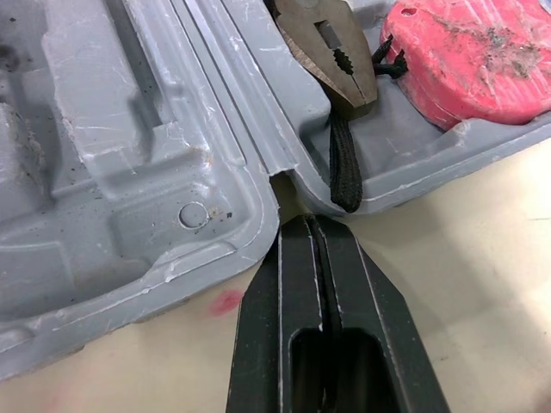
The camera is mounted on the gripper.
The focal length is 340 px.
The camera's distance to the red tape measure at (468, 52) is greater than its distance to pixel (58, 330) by 4.0 cm.
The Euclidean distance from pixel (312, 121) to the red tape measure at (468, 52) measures 5.7 cm.
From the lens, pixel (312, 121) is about 9.5 cm away.
